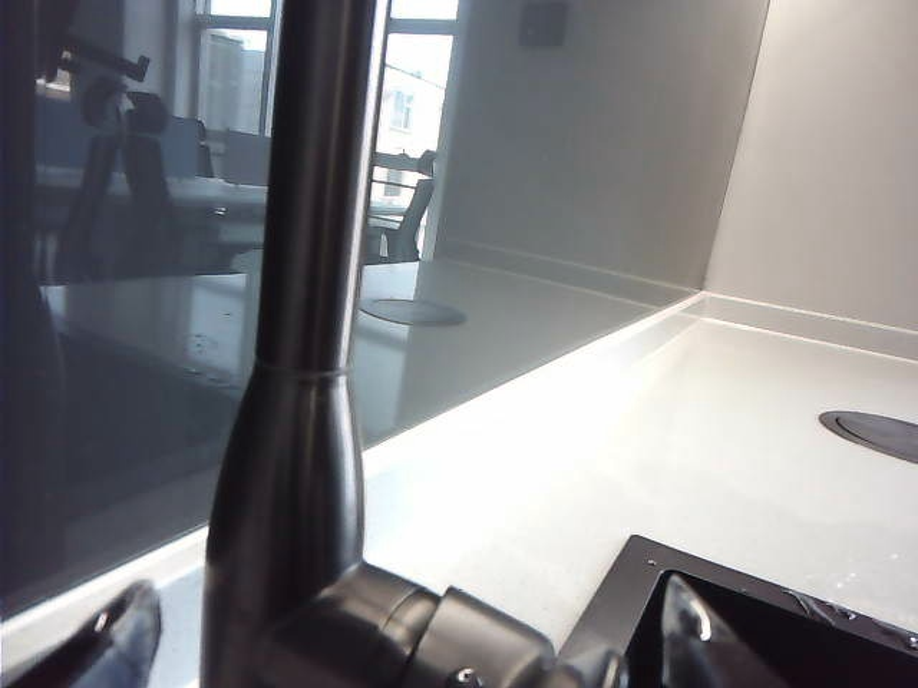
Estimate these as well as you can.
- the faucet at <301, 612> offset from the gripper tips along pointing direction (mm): 43
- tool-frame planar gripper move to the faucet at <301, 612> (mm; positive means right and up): (-33, -56)
